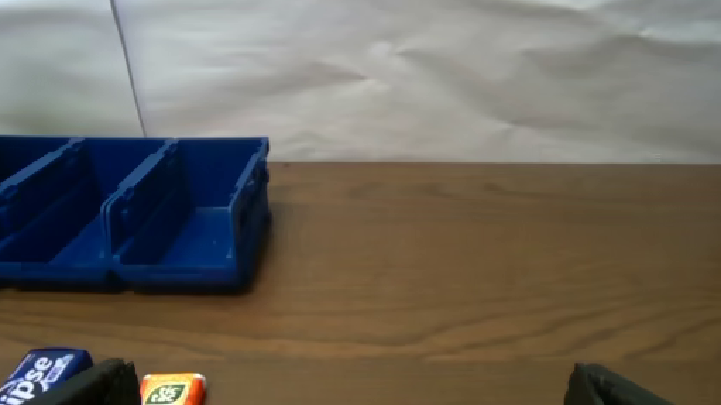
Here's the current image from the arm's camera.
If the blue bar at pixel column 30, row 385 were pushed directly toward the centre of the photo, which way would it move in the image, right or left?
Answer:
right
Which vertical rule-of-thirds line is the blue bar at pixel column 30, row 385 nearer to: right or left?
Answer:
left
